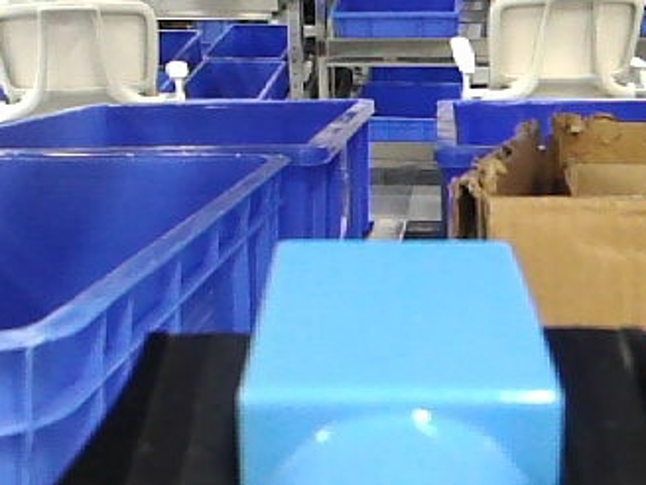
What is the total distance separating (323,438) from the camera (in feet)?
0.290

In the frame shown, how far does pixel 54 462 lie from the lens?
1.099ft

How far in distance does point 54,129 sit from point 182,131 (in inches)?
5.59

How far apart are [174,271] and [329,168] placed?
0.355 metres

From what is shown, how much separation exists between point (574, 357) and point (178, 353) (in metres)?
0.042

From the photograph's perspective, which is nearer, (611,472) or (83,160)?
(611,472)

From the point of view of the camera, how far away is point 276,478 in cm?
8.9

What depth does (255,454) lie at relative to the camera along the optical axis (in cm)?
9.0

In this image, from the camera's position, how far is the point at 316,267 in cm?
10.7

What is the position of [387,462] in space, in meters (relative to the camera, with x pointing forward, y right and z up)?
(0.085, 0.006, -0.019)

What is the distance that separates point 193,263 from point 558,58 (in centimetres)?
197.5

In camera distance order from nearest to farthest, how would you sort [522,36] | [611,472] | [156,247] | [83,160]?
[611,472], [156,247], [83,160], [522,36]

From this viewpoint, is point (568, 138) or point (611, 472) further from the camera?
point (568, 138)

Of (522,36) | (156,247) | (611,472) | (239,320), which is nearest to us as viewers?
(611,472)

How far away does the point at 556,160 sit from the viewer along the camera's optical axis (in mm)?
642

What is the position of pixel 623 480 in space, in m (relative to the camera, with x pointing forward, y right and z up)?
(0.087, 0.027, -0.021)

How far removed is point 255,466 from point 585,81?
2.327m

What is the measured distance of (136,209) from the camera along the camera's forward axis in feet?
2.355

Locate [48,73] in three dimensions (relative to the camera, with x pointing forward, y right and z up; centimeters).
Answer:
(225.1, -63.4, 39.1)

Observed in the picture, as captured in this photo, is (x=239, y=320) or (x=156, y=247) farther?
(x=239, y=320)

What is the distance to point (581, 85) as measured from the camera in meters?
2.294

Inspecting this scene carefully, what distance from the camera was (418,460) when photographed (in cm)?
8.6

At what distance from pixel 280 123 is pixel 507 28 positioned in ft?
4.451
